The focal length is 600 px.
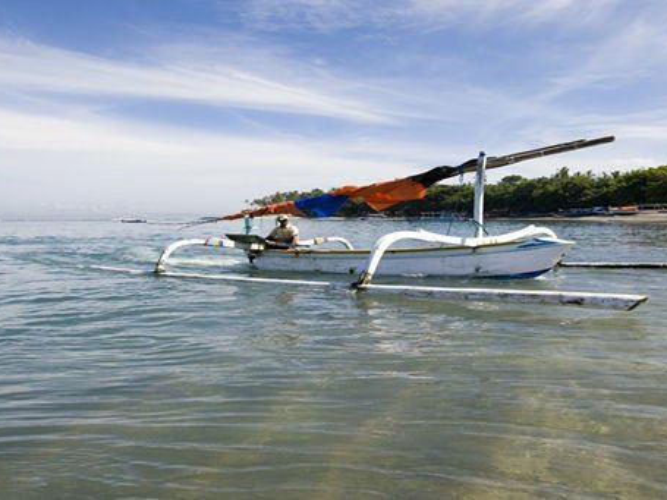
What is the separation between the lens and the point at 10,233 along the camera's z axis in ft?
152

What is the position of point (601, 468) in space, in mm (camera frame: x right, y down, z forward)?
(1527, 1243, 3308)

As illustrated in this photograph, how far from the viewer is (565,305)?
9.05m

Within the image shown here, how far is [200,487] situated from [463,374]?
294 centimetres

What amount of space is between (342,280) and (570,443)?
1096cm

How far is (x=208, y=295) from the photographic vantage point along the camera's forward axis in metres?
11.8

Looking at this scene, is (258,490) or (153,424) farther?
(153,424)

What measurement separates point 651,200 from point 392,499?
83067 millimetres

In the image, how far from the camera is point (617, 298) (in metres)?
8.10

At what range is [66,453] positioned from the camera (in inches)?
153

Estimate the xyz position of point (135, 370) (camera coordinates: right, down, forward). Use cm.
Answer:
(-196, 120, 604)

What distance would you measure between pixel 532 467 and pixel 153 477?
7.13ft

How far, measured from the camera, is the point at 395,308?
9.67 metres

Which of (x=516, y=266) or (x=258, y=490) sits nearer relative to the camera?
(x=258, y=490)

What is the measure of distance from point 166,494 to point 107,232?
51.0 meters

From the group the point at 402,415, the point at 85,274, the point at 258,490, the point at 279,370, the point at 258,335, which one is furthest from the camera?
the point at 85,274

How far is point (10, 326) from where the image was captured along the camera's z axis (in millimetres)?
8772

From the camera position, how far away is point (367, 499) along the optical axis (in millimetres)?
3067

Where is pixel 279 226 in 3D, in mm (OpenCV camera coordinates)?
(-1541, -672, 17223)

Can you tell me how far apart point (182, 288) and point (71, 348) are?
19.1 ft

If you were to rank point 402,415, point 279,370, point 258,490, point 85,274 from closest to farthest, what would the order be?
point 258,490 → point 402,415 → point 279,370 → point 85,274

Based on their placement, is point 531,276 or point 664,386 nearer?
point 664,386

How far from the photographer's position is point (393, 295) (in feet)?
35.6
